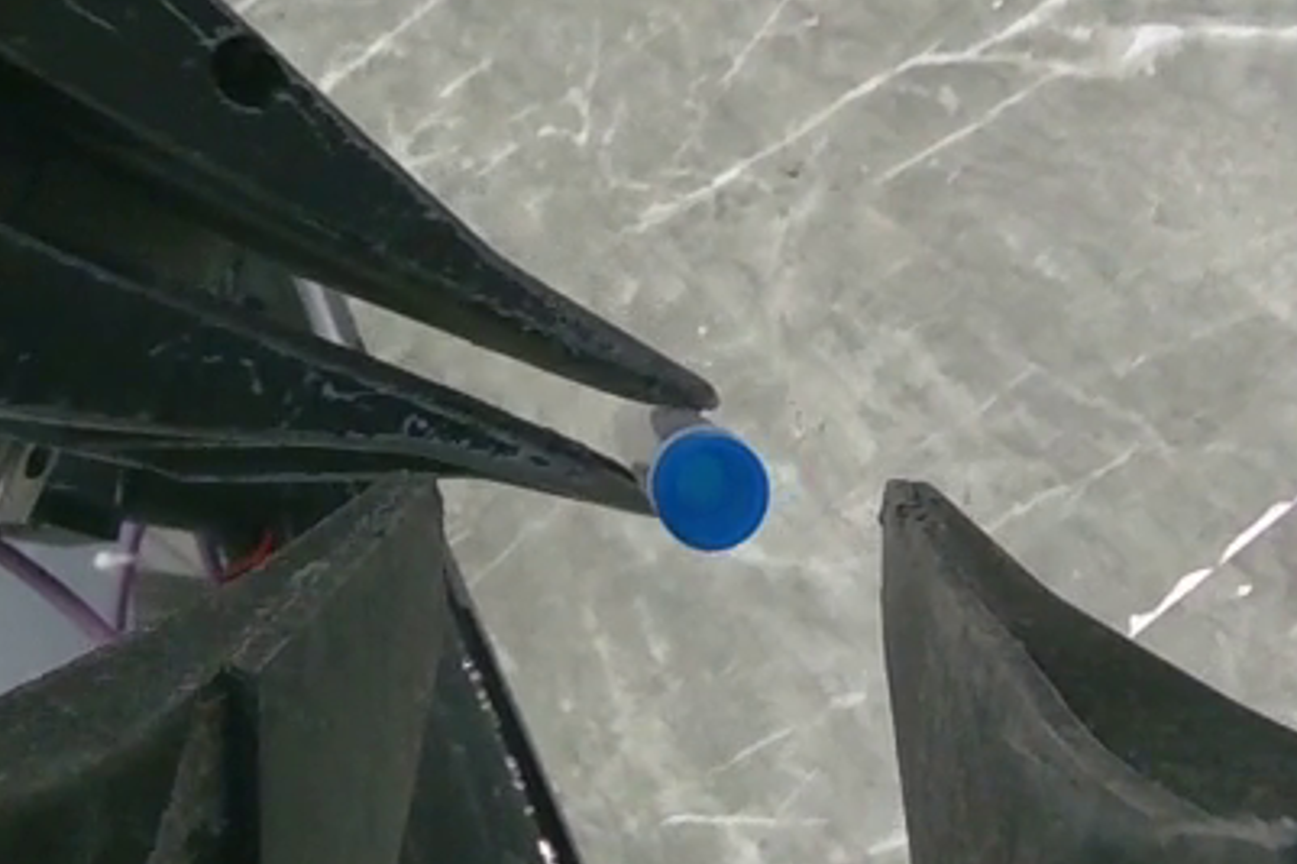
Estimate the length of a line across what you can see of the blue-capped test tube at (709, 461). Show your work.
Physical size ≈ 1.2 cm
Endpoints: (650, 498), (744, 441)
Size in the image = √((744 − 650)² + (498 − 441)²) = 110 px
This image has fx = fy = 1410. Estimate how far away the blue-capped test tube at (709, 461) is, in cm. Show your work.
Distance = focal length × physical size ÷ size in the image = 1410 × 1.2 ÷ 110 = 15.4 cm
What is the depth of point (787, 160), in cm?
41.8
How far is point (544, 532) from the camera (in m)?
0.439
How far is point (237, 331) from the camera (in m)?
0.157
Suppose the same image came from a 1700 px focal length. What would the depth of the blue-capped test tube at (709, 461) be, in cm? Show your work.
Distance = focal length × physical size ÷ size in the image = 1700 × 1.2 ÷ 110 = 18.5 cm
